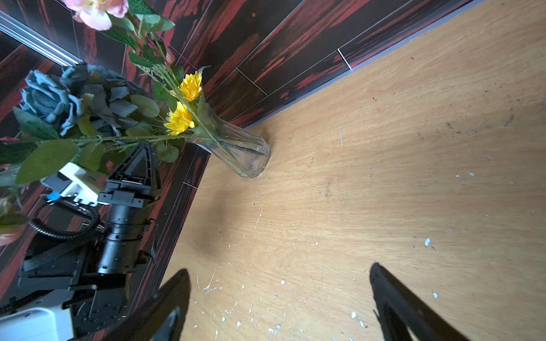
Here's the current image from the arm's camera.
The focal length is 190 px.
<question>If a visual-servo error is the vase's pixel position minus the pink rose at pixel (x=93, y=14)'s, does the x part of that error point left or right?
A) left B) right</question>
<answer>B</answer>
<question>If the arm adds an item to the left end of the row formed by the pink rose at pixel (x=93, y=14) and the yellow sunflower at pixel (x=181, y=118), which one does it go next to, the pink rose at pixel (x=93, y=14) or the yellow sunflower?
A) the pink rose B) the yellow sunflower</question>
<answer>A</answer>
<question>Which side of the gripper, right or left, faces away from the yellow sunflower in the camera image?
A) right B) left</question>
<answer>A</answer>
